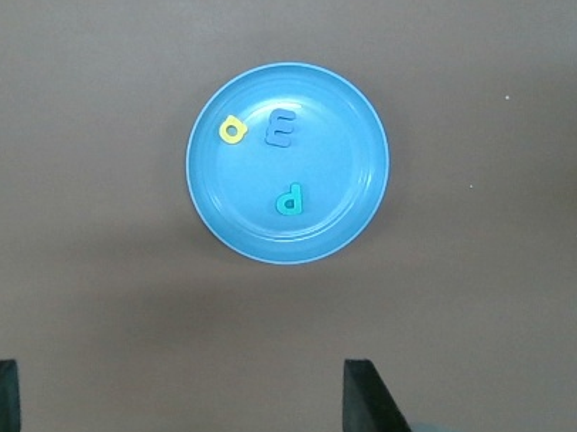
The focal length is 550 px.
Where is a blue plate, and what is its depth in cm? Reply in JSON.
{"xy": [287, 164], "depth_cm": 55.2}
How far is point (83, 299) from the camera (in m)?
0.570
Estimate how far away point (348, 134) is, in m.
0.548
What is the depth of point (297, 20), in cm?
54.3
